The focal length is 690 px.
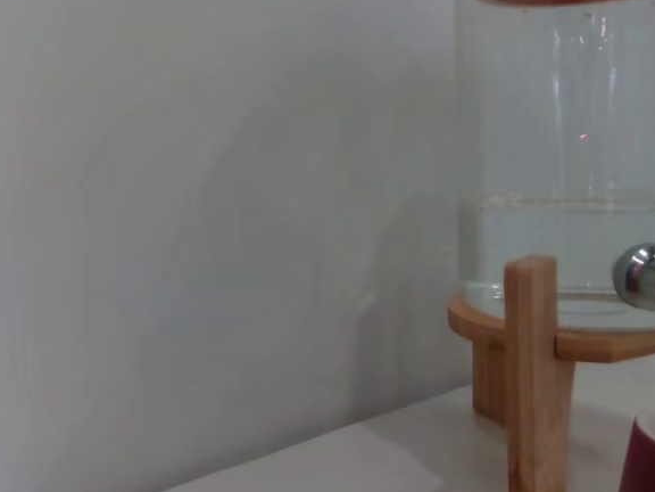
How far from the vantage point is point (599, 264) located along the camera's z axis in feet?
1.150

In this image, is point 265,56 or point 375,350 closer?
point 265,56

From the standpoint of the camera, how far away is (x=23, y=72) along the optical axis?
1.173 feet

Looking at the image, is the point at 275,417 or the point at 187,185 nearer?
the point at 187,185

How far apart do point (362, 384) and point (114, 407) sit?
18.6 centimetres

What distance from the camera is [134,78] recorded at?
39.1 centimetres

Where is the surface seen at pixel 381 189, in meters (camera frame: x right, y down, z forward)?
(0.039, -0.041, 0.506)

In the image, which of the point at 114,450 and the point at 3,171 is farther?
the point at 114,450

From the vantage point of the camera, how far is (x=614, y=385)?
0.557 meters

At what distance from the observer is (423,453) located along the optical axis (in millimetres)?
447

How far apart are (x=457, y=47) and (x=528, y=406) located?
8.34 inches

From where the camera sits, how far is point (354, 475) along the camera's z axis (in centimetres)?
42.3

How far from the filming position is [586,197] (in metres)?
0.377

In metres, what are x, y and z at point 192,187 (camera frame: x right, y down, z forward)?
(-0.081, -0.035, 0.419)

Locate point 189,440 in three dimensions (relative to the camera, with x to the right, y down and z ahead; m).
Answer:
(-0.086, 0.122, 0.436)

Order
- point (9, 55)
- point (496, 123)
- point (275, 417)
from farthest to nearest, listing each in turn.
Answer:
point (275, 417) > point (496, 123) > point (9, 55)

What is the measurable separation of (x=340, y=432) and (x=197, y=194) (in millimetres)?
194

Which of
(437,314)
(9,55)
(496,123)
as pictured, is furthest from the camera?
(437,314)

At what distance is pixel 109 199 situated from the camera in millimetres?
391

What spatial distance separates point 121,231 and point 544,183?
0.786ft

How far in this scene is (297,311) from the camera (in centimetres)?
47.4

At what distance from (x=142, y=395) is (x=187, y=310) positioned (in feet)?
0.185

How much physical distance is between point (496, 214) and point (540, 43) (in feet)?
0.320
